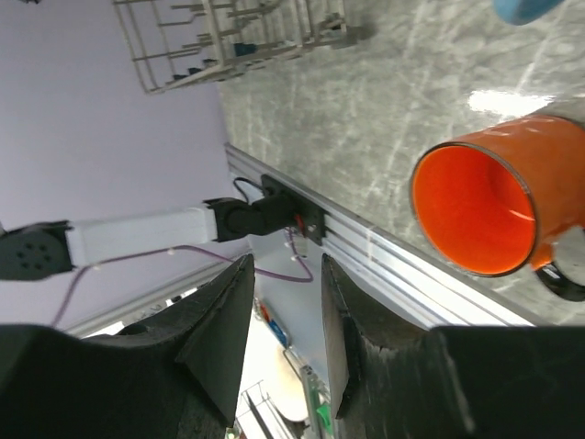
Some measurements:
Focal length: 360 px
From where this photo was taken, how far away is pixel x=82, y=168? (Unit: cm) 71.3 centimetres
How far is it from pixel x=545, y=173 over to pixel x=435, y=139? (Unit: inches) 5.7 inches
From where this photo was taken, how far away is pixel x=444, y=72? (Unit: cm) 29.2 centimetres
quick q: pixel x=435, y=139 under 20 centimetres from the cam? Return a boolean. False
